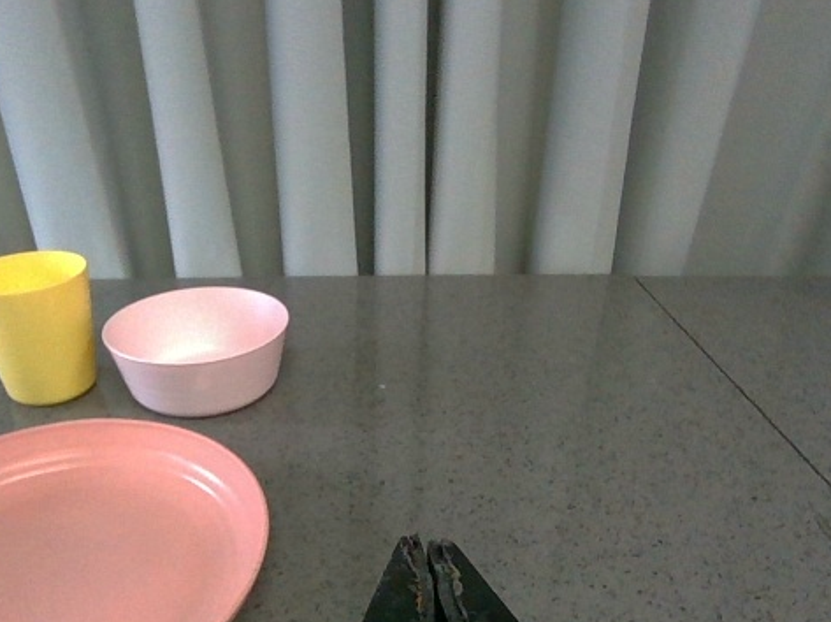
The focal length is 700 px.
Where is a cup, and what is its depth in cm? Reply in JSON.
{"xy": [28, 299], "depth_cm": 40.8}
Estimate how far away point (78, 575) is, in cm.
31.6
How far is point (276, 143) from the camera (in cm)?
60.3
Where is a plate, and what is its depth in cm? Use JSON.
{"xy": [4, 600], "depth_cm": 30.4}
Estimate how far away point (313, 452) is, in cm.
40.8
